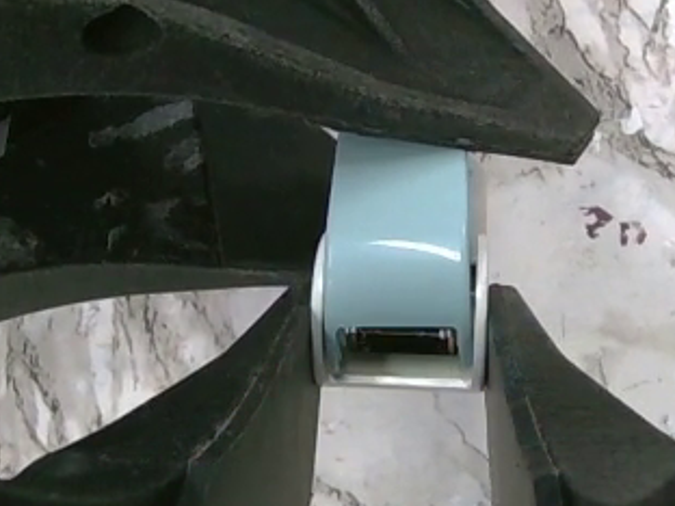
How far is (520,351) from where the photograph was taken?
11.1 cm

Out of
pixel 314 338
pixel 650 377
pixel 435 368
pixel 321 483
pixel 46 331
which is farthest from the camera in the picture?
pixel 46 331

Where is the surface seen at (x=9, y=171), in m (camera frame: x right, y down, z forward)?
(-0.058, -0.015, 0.158)

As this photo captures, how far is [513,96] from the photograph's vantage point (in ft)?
0.452

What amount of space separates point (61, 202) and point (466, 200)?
0.243 feet

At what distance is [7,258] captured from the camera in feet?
0.487

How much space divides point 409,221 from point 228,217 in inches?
1.97

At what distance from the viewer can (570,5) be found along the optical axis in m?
0.276

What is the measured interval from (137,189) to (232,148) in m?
0.022

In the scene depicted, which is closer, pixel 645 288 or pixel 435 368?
pixel 435 368

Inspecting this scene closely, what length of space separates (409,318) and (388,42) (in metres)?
0.043

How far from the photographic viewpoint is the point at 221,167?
0.563 feet

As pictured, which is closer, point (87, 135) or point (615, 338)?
point (87, 135)

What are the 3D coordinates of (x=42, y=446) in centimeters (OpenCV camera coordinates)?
(-10.2, 6.7, 31.5)

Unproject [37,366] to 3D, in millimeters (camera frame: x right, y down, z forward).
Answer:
(-107, 40, 323)

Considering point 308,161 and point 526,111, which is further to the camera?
point 308,161

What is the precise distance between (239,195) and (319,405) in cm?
8.3

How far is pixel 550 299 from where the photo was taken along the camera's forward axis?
0.260 m

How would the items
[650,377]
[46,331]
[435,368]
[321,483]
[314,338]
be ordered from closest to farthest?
[321,483] < [435,368] < [314,338] < [650,377] < [46,331]

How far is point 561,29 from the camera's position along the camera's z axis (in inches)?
10.83

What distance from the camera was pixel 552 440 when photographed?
81mm

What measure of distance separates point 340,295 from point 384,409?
0.060ft

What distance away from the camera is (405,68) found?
13.1 centimetres
